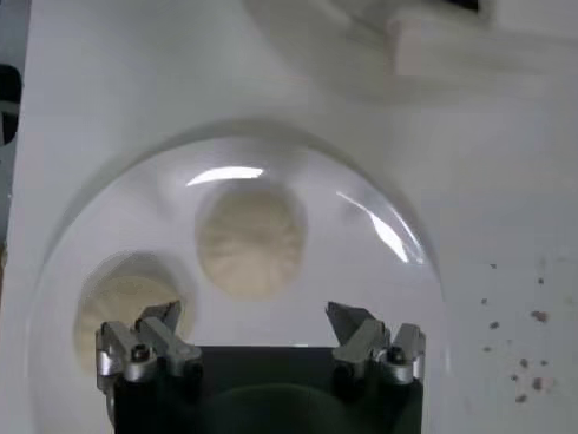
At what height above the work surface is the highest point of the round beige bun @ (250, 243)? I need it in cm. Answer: 4 centimeters.
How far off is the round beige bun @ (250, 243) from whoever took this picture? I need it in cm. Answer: 28 centimeters.
